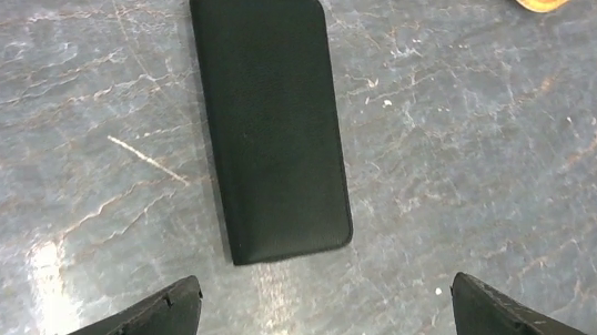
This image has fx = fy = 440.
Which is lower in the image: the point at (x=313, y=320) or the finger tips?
the point at (x=313, y=320)

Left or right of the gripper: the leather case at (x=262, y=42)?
left

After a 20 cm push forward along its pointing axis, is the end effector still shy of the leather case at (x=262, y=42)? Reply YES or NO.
YES

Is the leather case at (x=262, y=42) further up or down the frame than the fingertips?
up

